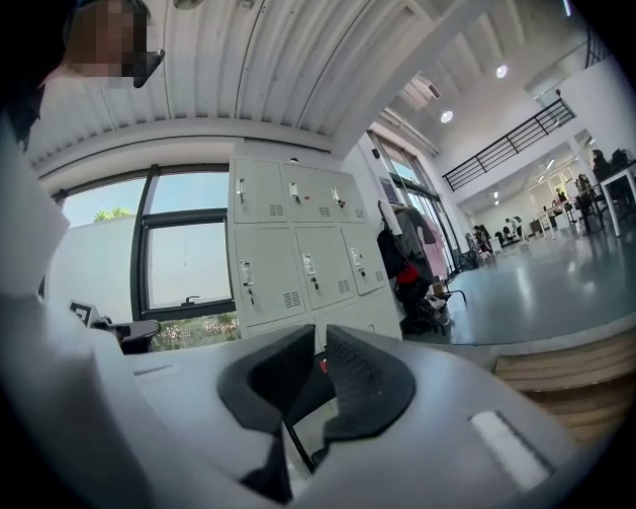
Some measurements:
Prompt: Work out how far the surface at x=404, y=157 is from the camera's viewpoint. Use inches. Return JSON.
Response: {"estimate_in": 160.7}

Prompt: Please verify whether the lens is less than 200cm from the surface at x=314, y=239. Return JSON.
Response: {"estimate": true}

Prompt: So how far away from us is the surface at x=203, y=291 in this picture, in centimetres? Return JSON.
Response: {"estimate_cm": 107.6}

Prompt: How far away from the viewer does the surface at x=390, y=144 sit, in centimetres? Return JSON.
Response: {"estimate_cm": 394.7}

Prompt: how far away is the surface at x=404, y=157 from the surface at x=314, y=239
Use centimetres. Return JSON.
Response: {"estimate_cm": 536.2}

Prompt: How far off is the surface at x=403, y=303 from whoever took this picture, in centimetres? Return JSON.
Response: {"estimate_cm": 138.8}

